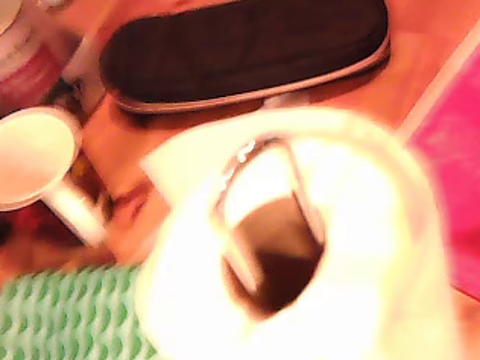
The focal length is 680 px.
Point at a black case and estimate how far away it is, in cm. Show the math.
Location: (312, 34)
Endpoints: (104, 78), (388, 18)
Size in pixels = √((388 - 104)² + (78 - 18)²) = 290 px
Real size ≈ 23.2 cm
Depth = focal length × real size / size in pixels = 680 × 23.2 / 290 = 54.4 cm
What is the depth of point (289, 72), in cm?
53.3
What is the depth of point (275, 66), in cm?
53.4
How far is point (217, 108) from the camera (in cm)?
57.5
